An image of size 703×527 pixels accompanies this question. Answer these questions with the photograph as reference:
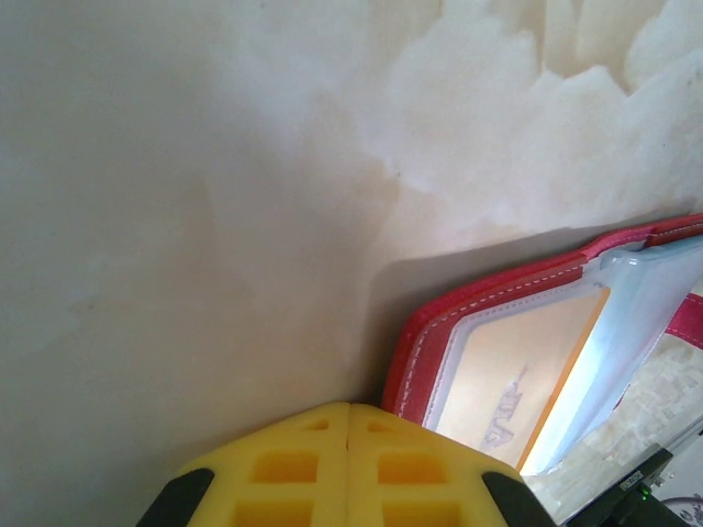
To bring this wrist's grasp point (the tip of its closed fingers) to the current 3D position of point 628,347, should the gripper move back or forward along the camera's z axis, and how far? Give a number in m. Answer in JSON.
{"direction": "forward", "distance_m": 0.053}

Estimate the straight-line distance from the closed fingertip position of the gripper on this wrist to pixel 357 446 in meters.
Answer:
0.023

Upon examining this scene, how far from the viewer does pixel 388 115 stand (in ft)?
0.203

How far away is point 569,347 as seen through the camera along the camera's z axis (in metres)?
0.121

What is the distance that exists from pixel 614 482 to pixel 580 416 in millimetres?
288

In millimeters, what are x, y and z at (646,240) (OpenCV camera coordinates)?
(89, -8, 127)

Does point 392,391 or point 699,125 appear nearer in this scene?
point 392,391

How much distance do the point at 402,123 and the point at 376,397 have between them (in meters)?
0.059

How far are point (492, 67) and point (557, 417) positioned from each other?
0.402 feet

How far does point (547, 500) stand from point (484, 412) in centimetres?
18.8

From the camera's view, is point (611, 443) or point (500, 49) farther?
point (611, 443)

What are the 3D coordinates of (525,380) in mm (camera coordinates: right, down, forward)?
(49, 30, 115)

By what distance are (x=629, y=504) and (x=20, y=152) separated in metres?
0.490

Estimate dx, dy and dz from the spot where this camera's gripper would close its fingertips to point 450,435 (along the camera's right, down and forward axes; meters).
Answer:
(0.026, 0.007, 0.013)

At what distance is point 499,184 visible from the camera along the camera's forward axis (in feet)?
0.275

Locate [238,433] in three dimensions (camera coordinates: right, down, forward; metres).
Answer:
(-0.019, 0.029, 0.076)

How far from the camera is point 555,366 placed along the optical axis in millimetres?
122

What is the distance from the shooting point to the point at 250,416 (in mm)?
76

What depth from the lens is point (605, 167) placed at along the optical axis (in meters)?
0.103

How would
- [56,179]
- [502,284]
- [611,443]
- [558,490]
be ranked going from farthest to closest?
[611,443] > [558,490] > [502,284] > [56,179]

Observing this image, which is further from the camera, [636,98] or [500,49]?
[636,98]

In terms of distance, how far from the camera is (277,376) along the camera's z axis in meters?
0.075

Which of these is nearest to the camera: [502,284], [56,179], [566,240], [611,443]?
[56,179]

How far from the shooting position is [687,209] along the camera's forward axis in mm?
148

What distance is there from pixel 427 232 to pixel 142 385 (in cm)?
5.3

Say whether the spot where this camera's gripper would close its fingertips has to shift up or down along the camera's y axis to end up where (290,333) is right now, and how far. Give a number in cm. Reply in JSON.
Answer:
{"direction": "up", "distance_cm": 2.3}

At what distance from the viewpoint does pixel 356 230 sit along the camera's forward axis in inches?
2.71
